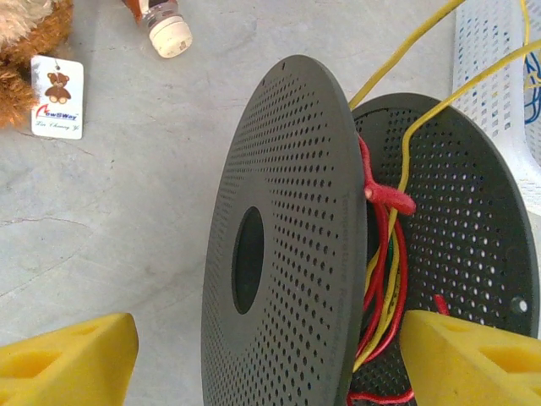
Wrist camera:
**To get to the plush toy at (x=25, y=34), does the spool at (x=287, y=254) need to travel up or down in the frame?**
up

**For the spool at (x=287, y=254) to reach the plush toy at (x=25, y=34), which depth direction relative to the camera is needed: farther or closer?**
farther

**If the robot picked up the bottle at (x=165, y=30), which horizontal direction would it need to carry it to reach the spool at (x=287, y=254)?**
right

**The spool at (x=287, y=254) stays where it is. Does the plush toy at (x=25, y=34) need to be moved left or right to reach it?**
right

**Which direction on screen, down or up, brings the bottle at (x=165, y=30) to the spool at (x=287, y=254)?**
down

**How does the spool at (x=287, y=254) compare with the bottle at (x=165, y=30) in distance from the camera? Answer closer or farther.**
closer

